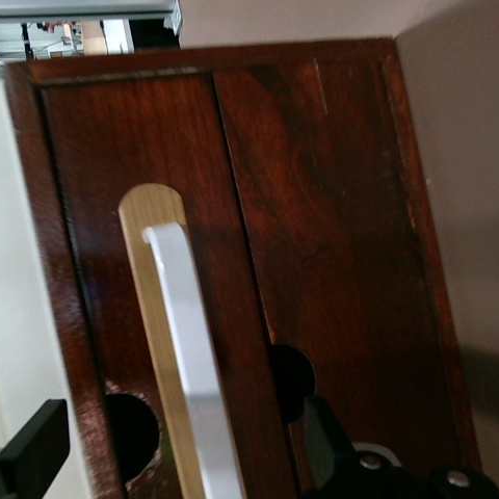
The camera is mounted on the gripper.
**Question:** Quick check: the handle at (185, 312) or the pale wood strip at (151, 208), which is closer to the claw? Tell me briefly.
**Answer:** Nearer: the handle

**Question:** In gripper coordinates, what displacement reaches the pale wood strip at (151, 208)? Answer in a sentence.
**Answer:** The gripper should go 15 mm left, 69 mm up and 27 mm forward.

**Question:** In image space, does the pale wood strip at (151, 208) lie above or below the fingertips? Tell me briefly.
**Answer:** In the shot, the pale wood strip at (151, 208) is above the fingertips.

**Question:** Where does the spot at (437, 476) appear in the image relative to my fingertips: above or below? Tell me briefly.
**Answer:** The spot at (437, 476) appears below the fingertips in the image.

